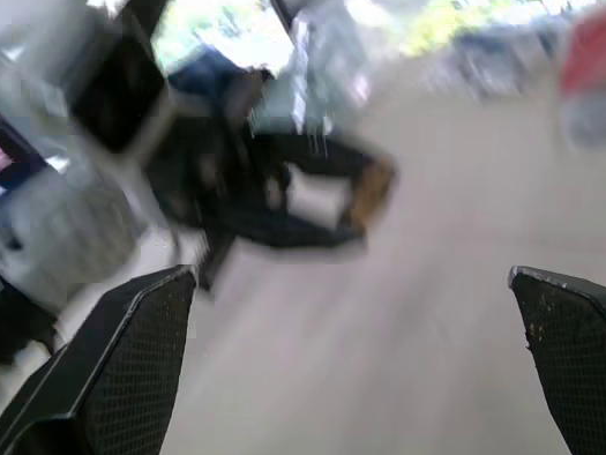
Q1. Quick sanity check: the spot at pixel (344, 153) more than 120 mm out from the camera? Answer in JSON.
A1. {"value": true}

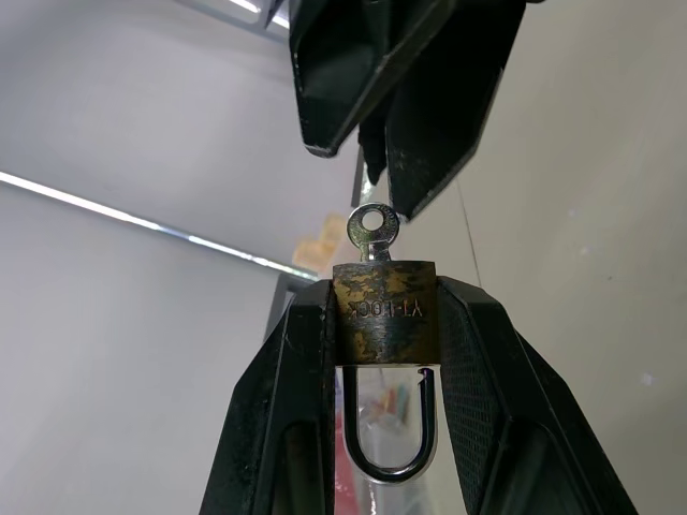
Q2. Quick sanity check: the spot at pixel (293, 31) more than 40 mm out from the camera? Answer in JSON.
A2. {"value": true}

